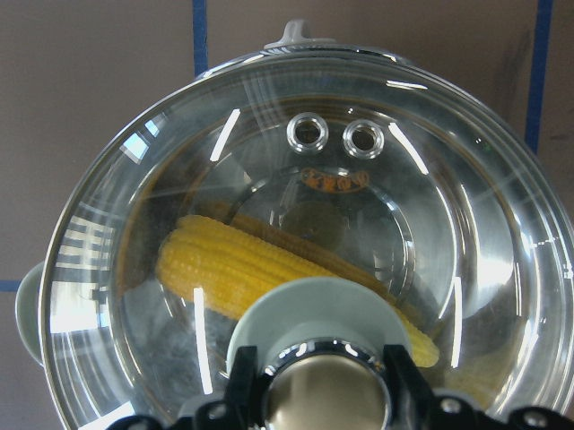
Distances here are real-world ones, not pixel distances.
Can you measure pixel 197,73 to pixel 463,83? 19.3 cm
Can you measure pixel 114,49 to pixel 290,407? 28.5 cm
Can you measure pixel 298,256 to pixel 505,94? 19.2 cm
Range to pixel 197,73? 30.6 cm
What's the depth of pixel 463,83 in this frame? 29.7 cm
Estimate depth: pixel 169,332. 23.5 cm
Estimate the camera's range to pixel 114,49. 30.6 cm
